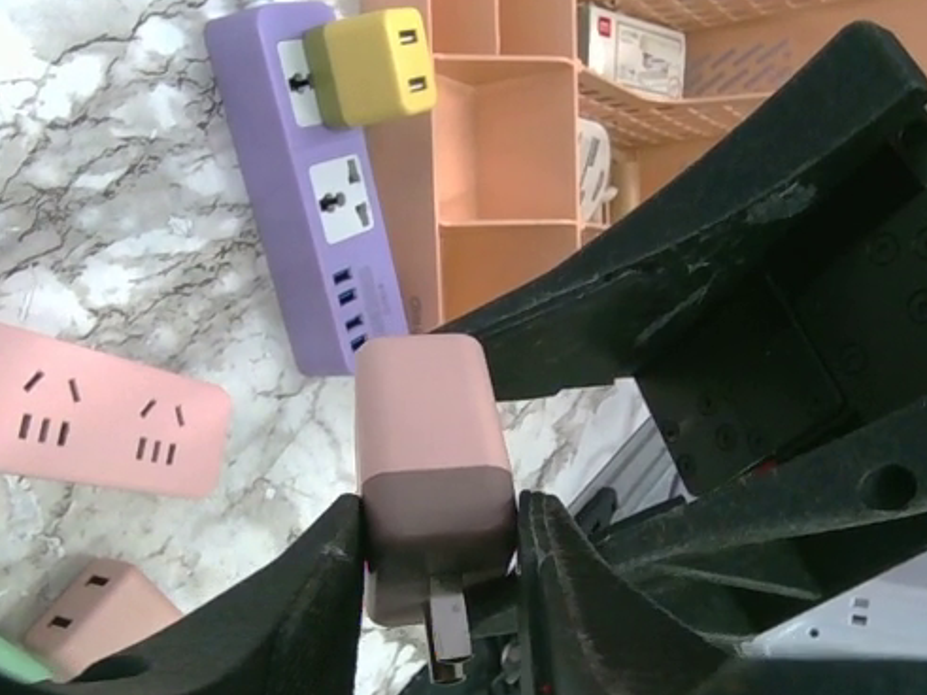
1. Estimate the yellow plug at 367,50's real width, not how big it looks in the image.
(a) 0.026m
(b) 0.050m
(b) 0.050m
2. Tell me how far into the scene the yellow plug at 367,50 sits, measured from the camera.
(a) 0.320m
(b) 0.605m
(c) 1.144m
(a) 0.320m
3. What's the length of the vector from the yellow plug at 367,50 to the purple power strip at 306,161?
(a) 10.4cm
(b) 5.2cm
(b) 5.2cm
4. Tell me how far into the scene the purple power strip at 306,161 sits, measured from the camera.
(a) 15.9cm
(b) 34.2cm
(b) 34.2cm
